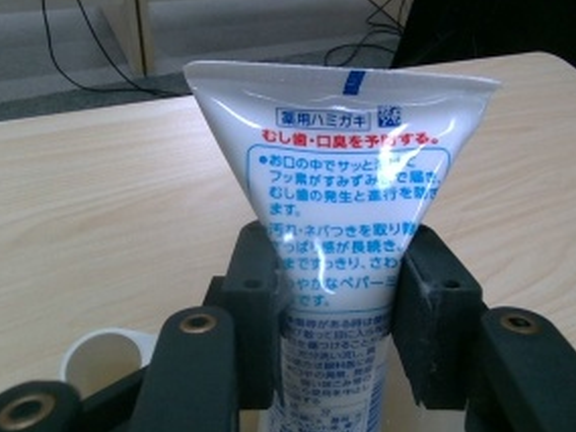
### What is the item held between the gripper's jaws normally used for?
Cleaning teeth

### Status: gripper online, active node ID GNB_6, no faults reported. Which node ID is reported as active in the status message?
The active node ID is GNB_6.

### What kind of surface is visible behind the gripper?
A light wood-grain tabletop

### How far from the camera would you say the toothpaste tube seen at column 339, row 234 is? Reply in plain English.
The toothpaste tube seen at column 339, row 234 sits 8.9 centimeters from the camera.

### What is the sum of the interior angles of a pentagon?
The interior angles of a pentagon sum to 540 degrees.

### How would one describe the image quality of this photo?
Slightly soft and grainy, with some glare

